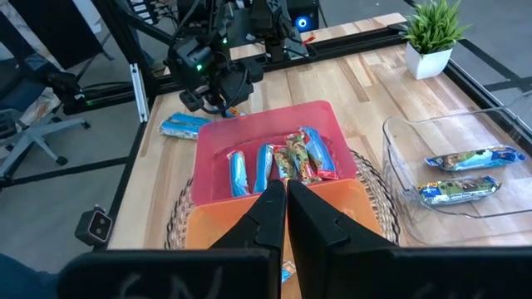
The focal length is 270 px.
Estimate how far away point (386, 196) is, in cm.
42.9
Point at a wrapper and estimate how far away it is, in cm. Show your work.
Pixel: (497, 156)
Endpoints: (436, 166), (519, 152)
Span in the image = sqrt((519 - 436)**2 + (166 - 152)**2) = 84 px
Real span ~ 12.3 cm
Distance from the camera = focal length * real span / span in the image = 270 * 12.3 / 84 = 39.5 cm
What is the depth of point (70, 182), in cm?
181.6
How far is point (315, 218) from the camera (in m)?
0.073
